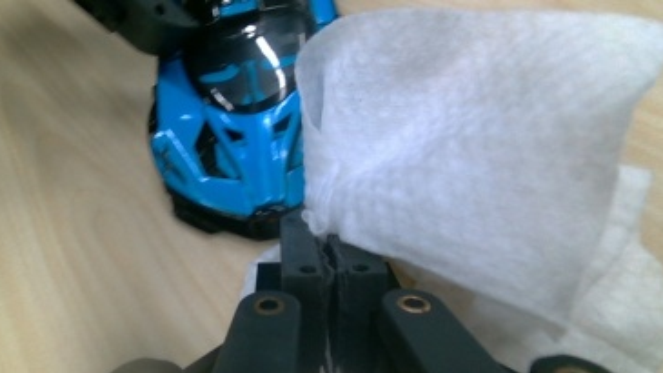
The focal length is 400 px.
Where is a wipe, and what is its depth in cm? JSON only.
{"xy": [411, 110], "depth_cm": 8.8}
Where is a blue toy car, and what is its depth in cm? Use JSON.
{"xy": [224, 117], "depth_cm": 11.8}
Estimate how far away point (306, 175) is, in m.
0.110
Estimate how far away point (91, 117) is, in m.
0.159
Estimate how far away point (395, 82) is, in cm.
8.8
